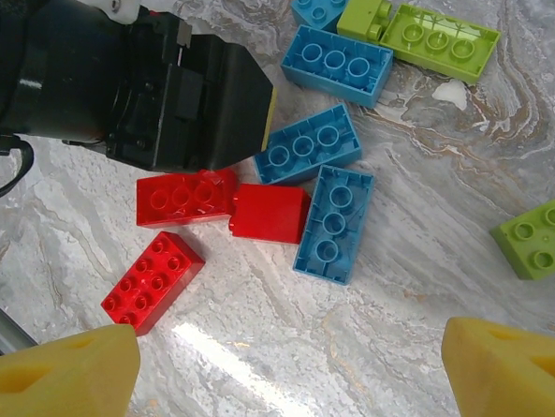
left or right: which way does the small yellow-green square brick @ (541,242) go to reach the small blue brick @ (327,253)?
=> left
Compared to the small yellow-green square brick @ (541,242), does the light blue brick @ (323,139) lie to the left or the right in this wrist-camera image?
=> left
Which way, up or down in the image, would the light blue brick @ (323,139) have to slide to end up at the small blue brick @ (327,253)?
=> down
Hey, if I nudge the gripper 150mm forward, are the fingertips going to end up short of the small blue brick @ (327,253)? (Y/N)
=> N
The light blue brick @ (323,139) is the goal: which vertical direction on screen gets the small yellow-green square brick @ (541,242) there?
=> up
